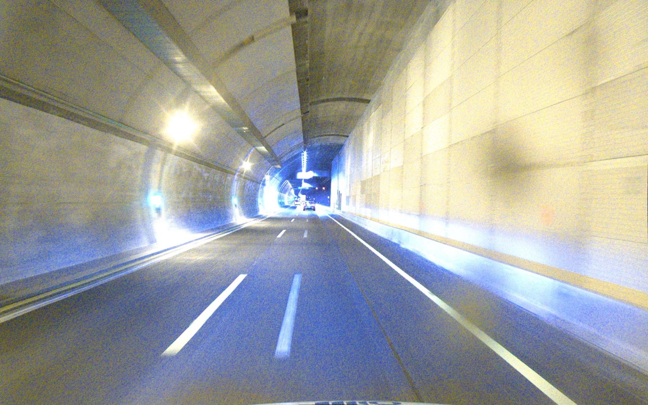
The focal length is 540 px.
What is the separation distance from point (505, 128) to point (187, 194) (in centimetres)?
1566

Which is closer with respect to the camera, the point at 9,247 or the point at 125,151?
the point at 9,247

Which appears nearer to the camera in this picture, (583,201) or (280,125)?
(583,201)

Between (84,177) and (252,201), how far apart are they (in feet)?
125

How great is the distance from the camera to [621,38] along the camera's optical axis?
7.18m

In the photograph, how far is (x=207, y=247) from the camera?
18052 mm

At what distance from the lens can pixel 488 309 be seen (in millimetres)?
7920

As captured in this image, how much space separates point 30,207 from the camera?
1045 centimetres

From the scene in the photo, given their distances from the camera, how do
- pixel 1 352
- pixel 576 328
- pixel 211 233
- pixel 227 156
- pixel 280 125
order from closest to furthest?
pixel 1 352
pixel 576 328
pixel 211 233
pixel 227 156
pixel 280 125

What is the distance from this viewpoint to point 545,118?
9437mm

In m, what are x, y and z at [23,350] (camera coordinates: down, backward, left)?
(1.47, -5.54, 3.11)

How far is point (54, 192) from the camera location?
11454mm

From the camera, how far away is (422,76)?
20.5 m

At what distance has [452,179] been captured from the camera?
1575 cm

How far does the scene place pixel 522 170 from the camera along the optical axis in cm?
1046

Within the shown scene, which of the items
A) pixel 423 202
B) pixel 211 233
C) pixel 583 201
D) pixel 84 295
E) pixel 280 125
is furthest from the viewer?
pixel 280 125

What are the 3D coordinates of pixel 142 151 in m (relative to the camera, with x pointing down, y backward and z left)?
(-1.41, -16.81, 5.75)

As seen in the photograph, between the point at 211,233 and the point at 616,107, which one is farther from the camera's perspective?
the point at 211,233

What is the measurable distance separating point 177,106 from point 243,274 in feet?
27.0

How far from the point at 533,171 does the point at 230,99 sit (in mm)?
14070

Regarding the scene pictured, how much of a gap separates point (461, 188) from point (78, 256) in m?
9.59

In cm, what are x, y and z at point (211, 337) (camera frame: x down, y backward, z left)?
(151, -625, 135)

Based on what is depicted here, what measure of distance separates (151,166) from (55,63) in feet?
26.4
